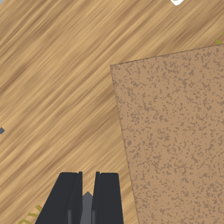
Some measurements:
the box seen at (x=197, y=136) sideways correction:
Right 6.5 centimeters.
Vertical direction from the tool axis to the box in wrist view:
Up.
